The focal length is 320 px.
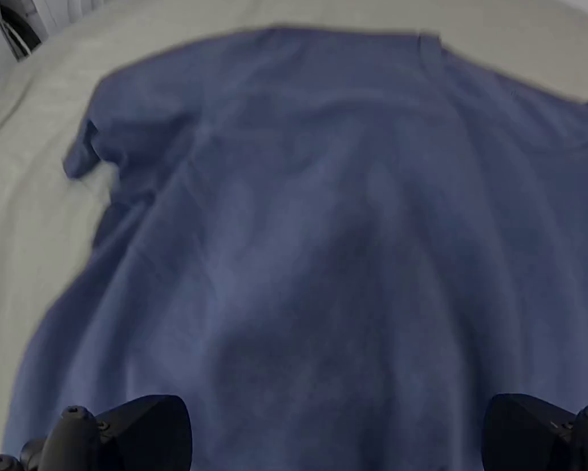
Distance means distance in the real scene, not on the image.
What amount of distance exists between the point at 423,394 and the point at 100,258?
19.1 centimetres

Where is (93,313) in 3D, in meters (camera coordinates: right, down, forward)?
(-0.116, 0.043, 0.161)

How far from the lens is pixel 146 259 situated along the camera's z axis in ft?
0.569

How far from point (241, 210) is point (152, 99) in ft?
0.545

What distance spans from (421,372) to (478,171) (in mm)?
130

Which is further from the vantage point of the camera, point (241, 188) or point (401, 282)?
point (241, 188)

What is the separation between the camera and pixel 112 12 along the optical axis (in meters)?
0.494

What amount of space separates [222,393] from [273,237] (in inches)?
3.21

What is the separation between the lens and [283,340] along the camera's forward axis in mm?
141

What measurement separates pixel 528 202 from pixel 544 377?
107 mm

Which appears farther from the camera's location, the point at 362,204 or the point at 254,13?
the point at 254,13

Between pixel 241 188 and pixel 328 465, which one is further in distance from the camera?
pixel 241 188

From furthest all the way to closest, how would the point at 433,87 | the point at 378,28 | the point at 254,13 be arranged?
the point at 254,13 > the point at 378,28 > the point at 433,87

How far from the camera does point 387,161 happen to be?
7.47 inches

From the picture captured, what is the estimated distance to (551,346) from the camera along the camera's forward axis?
0.390ft

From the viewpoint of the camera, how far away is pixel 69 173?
227mm

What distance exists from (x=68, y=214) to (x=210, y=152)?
0.118m

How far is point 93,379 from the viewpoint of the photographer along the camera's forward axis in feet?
0.461

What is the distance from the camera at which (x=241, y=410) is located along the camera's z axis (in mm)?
127

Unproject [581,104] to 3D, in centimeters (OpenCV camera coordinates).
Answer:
(27.3, -13.4, 21.2)

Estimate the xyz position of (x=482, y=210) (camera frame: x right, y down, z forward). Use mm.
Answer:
(108, -15, 164)

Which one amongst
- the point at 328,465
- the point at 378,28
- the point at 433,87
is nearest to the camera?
the point at 328,465

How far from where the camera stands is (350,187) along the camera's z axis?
182 mm
